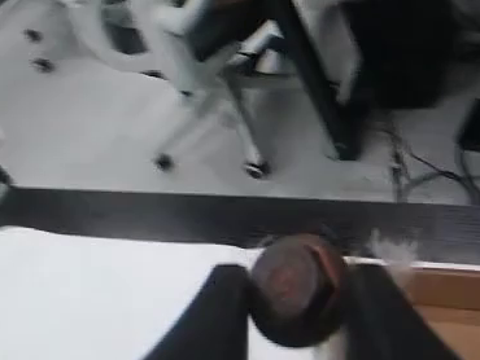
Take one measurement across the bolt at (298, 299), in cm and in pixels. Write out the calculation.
Physical size ≈ 2.1 cm
Edge pixels: (298, 235), (298, 347)
Size in the image = 347 - 235 = 112 px
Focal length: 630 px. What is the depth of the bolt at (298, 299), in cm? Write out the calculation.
Distance from the camera = focal length × physical size / size in the image = 630 × 2.1 / 112 = 11.8 cm
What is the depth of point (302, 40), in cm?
152.0
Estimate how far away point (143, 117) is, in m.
2.299
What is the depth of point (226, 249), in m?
0.639
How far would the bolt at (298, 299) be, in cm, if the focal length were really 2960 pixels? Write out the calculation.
Distance from the camera = focal length × physical size / size in the image = 2960 × 2.1 / 112 = 55.5 cm
